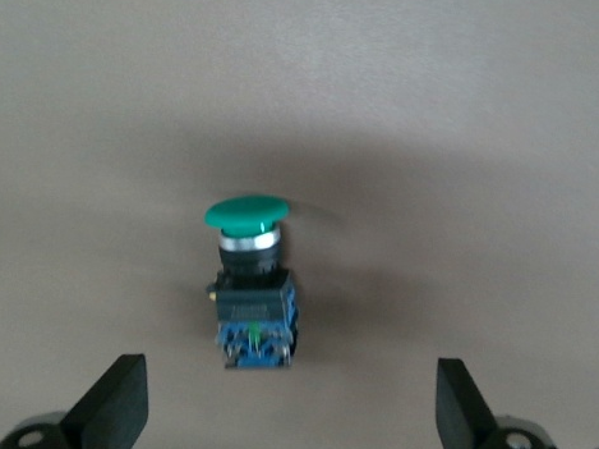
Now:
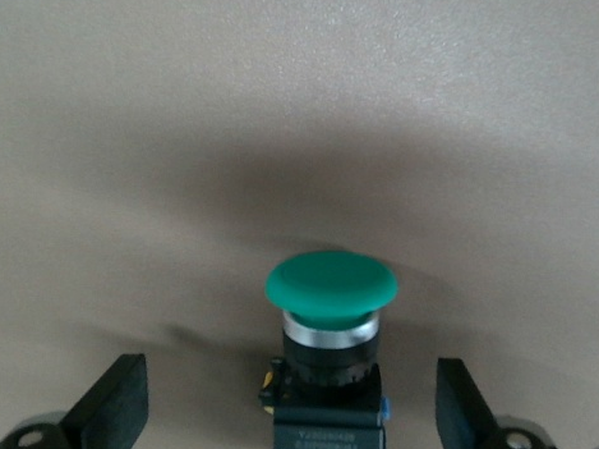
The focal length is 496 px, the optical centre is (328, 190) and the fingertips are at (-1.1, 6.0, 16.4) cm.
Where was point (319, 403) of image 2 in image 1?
[243, 287]
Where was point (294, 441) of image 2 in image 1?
[230, 314]
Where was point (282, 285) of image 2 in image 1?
[216, 214]
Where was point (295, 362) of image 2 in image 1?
[227, 263]
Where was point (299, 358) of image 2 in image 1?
[228, 260]
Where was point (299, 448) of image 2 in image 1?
[233, 318]
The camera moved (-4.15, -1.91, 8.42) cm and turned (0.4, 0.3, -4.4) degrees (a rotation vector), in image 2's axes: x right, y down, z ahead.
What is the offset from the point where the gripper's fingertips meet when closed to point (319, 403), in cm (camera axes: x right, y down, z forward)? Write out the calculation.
Match in image 1: (243, 287)
Lens distortion: small
With the camera's turn undone = (243, 287) rotated by (-0.4, -0.3, 4.4) degrees = (233, 284)
Parallax in y = 284 - 403 = -119 px
Pixels from centre = 284 - 190 = 94 px
Depth = (focal length * move down - pixels from centre * move ahead) / parallax = (496 * (-1.91) - 94 * 8.42) / (-119) = (-947.36 - 791.48) / (-119) = -1738.84 / (-119) = 14.6 cm
Right of the camera = (x - centre x) * depth / focal length = (319 - 328) * 14.6 / 496 = -0.3 cm
Down from the camera = (y - centre y) * depth / focal length = (403 - 190) * 14.6 / 496 = 6.3 cm
Offset = (right, down, depth) - fingertips = (-0.3, 6.3, 14.6) - (-1.1, 6.0, 16.4) = (0.8, 0.3, -1.8) cm
Between the fingers? yes
